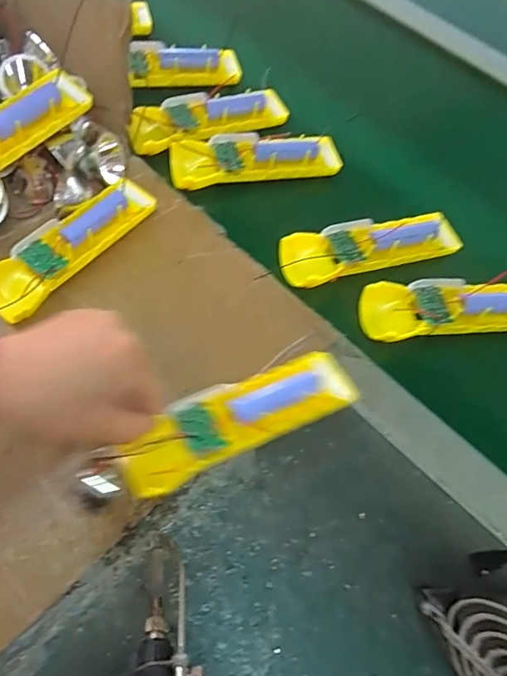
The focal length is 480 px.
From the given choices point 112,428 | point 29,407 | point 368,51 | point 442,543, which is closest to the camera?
point 29,407

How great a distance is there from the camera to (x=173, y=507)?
32.6 centimetres

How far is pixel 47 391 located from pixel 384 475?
9.66 inches

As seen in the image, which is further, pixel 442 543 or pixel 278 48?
pixel 278 48

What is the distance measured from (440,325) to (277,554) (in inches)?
8.53

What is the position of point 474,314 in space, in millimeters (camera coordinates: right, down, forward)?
(171, -16, 412)

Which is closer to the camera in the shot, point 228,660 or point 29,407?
point 29,407

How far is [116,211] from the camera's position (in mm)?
391

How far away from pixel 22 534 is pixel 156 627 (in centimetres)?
11.1

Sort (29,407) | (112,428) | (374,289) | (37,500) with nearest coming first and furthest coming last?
(29,407), (112,428), (37,500), (374,289)

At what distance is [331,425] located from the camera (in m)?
0.372

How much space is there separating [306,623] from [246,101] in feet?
1.479

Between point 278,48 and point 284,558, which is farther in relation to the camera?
point 278,48

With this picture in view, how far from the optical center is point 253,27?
674 mm

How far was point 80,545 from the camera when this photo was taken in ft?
0.981

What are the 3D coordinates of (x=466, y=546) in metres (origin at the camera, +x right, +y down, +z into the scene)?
(0.141, 0.142, 0.341)

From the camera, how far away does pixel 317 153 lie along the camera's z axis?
1.538 ft

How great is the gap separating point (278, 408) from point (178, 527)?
0.108 meters

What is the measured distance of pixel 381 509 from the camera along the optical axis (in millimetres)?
347

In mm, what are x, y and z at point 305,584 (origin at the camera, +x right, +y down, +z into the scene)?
(33, 165, 318)

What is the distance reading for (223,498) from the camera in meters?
0.335

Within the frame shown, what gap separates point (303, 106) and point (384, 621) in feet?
2.012

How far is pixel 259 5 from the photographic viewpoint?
67.3 centimetres
